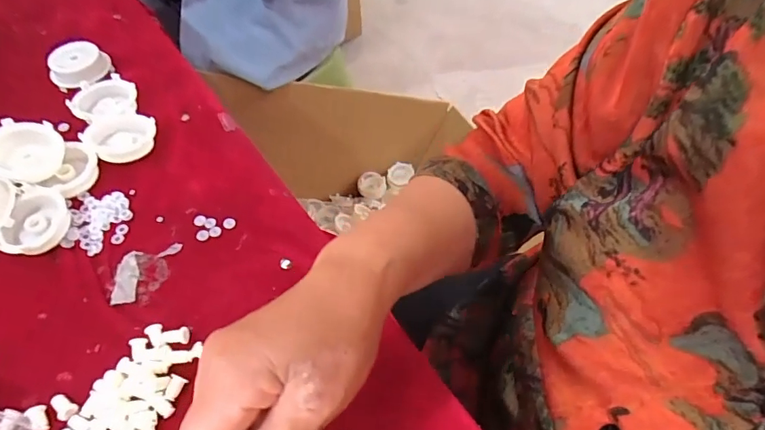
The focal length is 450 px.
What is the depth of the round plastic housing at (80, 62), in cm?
46.1
